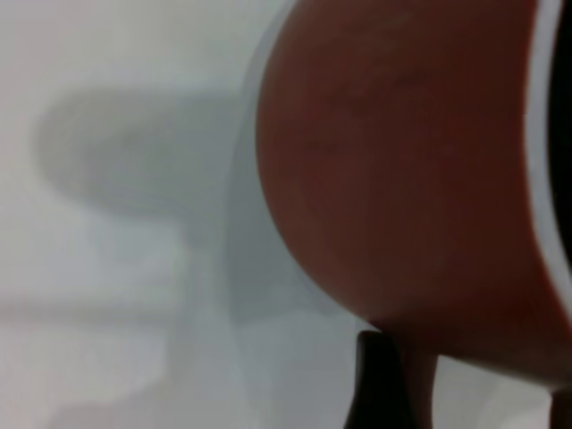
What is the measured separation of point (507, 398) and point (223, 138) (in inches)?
5.59

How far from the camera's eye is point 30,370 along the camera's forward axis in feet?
0.467

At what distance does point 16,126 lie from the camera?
135 mm

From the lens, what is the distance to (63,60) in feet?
0.449

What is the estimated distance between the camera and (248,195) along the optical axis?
16.0cm

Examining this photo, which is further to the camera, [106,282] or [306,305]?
[306,305]

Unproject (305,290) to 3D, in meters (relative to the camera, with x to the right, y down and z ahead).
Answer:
(0.007, 0.022, 0.169)

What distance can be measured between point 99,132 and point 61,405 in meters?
0.073

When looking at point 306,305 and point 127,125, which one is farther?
point 306,305

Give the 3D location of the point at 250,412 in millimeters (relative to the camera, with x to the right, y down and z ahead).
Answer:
(-9, 59, 166)

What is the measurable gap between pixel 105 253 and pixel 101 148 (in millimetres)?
28

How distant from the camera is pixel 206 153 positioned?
154 millimetres

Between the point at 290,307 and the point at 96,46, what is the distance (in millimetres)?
91

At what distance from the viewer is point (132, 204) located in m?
0.149

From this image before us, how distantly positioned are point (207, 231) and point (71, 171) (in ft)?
0.130

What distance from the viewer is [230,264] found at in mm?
159

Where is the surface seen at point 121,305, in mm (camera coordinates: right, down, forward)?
(-44, 24, 149)

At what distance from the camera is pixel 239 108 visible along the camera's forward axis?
15.7 cm

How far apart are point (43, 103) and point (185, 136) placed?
36mm

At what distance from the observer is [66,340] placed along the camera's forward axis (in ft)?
0.477

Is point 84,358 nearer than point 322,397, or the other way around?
point 84,358
